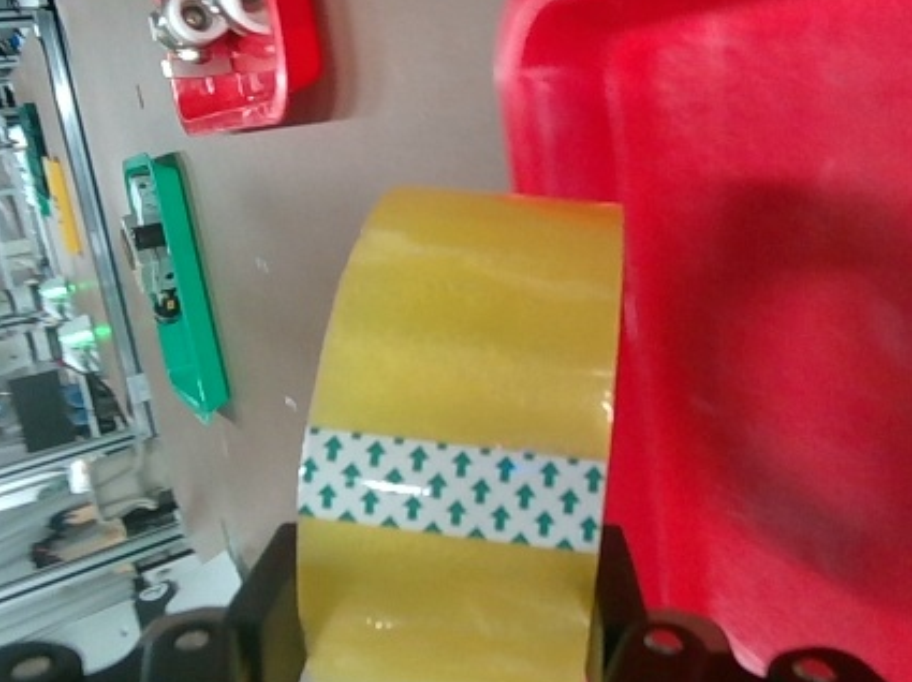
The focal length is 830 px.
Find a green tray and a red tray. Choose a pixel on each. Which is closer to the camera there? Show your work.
Green tray: pixel (192, 350), depth ~ 98.4 cm
Red tray: pixel (874, 91), depth ~ 19.3 cm
Depths: 19.3 < 98.4
Answer: red tray
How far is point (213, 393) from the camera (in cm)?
97.8
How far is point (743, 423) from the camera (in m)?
0.256
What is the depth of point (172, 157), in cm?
95.8
